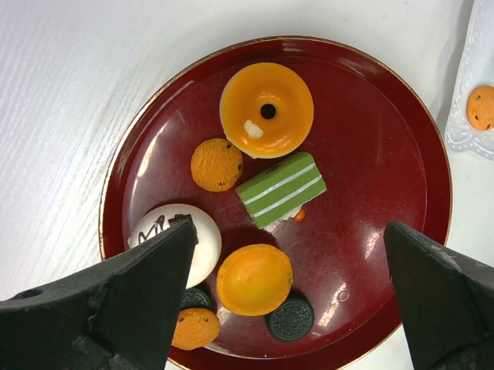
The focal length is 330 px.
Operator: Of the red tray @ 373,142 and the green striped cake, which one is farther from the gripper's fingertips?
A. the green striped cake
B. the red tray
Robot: B
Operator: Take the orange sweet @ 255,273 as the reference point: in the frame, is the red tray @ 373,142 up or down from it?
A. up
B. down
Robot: A
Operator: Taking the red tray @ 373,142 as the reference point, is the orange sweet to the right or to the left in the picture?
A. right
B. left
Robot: B
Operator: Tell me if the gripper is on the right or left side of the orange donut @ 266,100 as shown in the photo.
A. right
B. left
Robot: A
